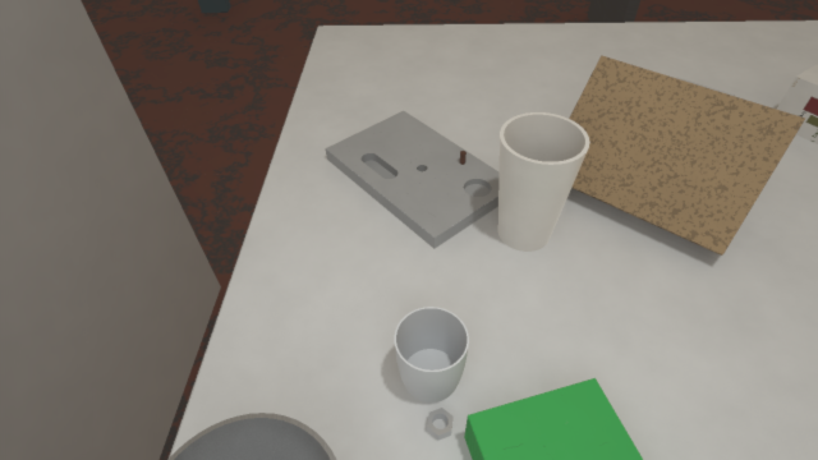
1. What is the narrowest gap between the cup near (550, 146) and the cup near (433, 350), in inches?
approximately 4 in
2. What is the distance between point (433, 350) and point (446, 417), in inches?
approximately 2 in
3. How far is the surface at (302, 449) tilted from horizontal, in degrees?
approximately 86°
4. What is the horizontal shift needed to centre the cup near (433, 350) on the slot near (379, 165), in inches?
approximately 9 in
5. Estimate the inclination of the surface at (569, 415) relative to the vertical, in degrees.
approximately 90°
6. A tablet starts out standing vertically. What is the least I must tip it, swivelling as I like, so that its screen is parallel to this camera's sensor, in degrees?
approximately 46°
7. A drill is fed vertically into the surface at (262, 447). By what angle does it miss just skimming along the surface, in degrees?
approximately 4°
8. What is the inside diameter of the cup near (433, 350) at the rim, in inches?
approximately 2 in
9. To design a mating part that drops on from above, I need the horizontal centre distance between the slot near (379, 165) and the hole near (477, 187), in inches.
approximately 4 in
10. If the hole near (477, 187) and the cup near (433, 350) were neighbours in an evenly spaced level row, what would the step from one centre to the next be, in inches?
approximately 7 in
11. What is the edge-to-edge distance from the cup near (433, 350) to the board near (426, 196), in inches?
approximately 4 in
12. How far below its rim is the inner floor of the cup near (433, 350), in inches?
approximately 2 in
